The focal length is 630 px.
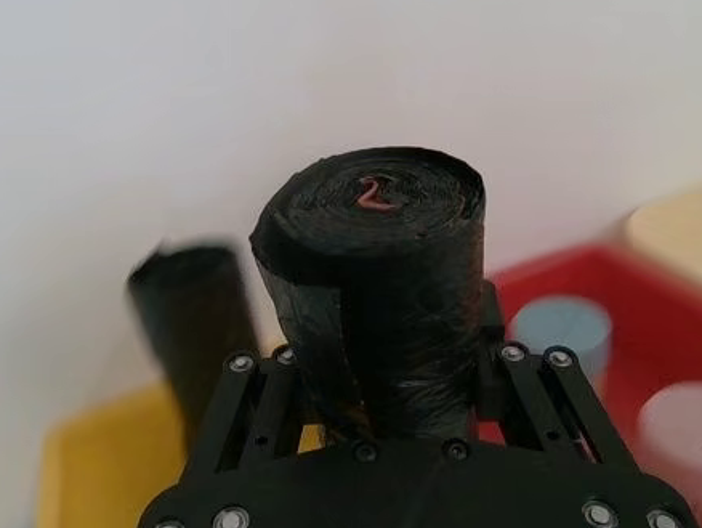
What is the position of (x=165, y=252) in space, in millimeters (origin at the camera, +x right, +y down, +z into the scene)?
(-86, -5, 296)

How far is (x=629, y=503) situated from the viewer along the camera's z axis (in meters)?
0.10

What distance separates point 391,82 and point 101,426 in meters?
0.25

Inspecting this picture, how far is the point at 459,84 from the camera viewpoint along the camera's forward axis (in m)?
0.36

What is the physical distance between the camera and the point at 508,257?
1.393ft

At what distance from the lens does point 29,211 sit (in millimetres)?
290

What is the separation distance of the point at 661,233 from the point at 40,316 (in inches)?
16.86

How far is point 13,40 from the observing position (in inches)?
10.47

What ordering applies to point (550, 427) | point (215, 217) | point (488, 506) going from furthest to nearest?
1. point (215, 217)
2. point (550, 427)
3. point (488, 506)

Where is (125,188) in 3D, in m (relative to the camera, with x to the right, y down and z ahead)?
(-0.107, -0.036, 0.303)

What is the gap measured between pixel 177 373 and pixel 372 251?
0.19m

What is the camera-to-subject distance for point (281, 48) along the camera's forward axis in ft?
1.03

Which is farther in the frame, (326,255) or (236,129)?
(236,129)

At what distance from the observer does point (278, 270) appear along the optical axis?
12.0 centimetres

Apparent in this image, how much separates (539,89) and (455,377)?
296 millimetres

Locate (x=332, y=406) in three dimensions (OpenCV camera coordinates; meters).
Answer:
(-0.004, 0.032, 0.144)

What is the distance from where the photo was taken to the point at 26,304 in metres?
0.31

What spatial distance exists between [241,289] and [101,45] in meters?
0.12

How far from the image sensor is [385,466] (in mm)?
113

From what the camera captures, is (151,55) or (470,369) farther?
(151,55)

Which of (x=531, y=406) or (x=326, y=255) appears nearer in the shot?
(x=326, y=255)

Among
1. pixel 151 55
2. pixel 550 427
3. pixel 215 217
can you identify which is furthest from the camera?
pixel 215 217

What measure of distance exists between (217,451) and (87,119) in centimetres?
20.8
